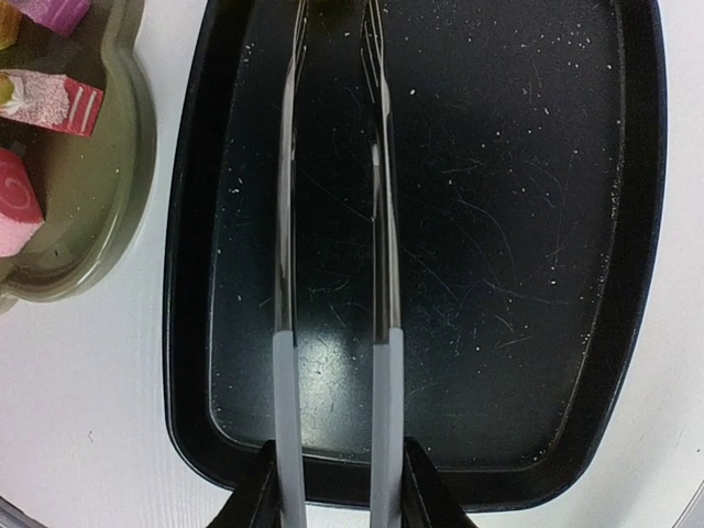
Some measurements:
Guess how far the surface at (668, 306) is from the lens. -> About 0.181 metres.
the depth at the surface at (173, 96)? -> Roughly 0.169 metres.
how far between the surface at (573, 195) and the surface at (273, 78) -> approx 0.165 metres
